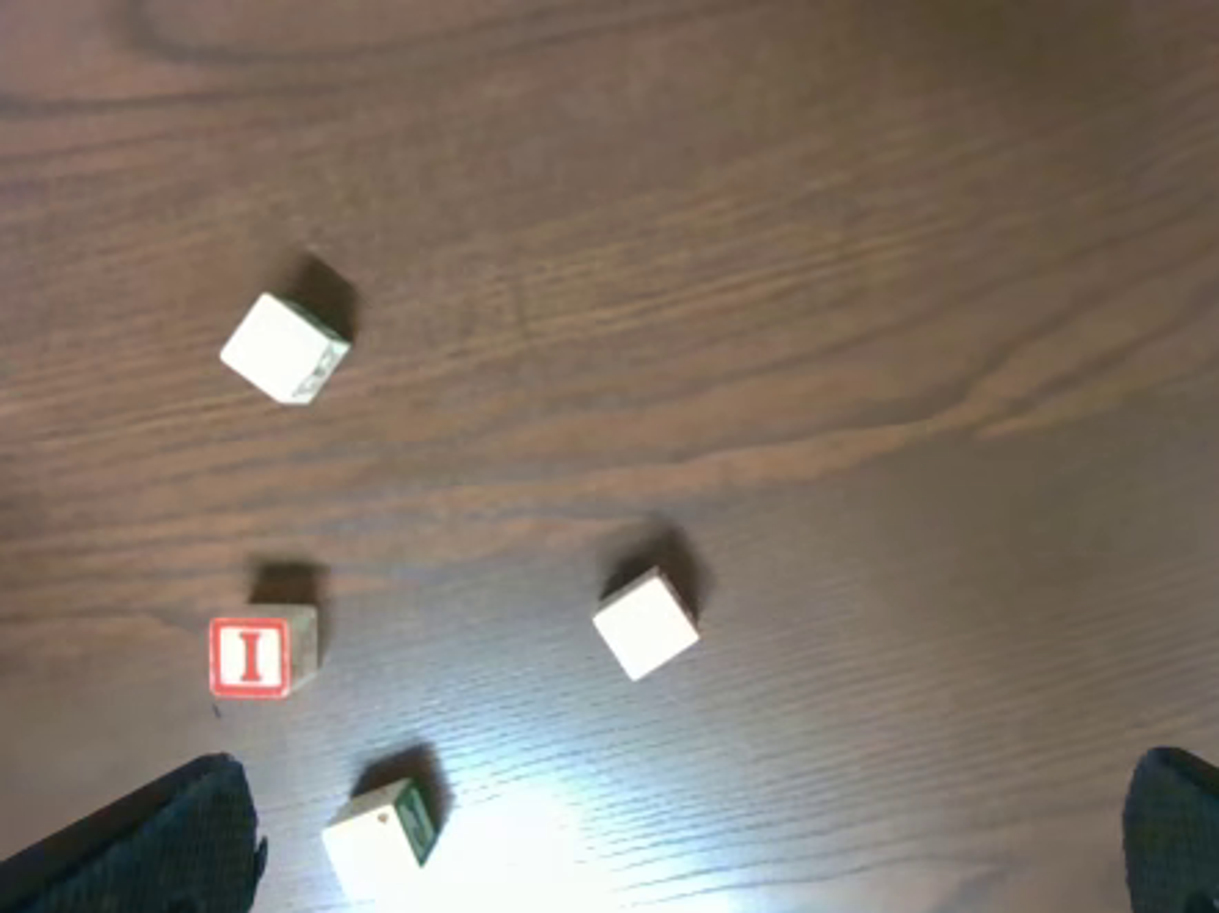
If the picture were rotated 90 degrees to the right, would the pale block at (643, 621) sit above or below the printed block at (263, 649)?
=> below
When the wrist drifts left in the image from above the pale block at (643, 621), is it going toward or away from the printed block at (263, 649)?
=> toward
